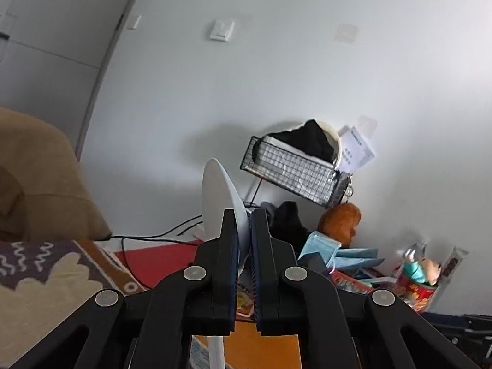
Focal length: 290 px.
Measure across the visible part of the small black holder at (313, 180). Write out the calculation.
Real size ≈ 8.8 cm
Edges: (287, 190), (303, 155)
Size in the image = √((303 − 287)² + (190 − 155)²) = 38 px
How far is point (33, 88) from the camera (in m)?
1.16
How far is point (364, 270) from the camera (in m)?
0.59
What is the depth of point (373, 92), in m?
0.69
